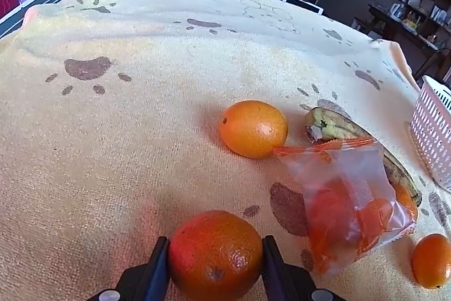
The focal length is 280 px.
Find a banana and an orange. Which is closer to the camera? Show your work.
Banana: at (330, 125), depth ≈ 19.8 cm
Orange: at (214, 252), depth ≈ 10.0 cm
Depths: 10.0 < 19.8
Answer: orange
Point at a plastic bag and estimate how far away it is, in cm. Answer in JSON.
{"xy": [356, 215], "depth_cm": 13.3}
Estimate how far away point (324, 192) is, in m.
0.147
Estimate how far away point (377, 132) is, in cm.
27.3
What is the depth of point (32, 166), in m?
0.139
